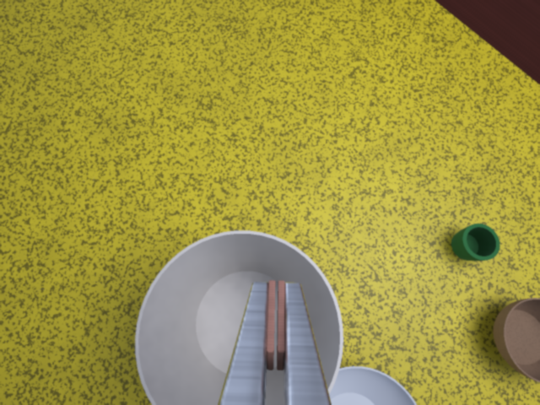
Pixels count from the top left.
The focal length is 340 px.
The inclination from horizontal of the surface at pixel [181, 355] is 80°.
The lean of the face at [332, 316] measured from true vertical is 8°.
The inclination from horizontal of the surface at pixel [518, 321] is 0°.
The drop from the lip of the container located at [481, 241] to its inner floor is 29 mm.
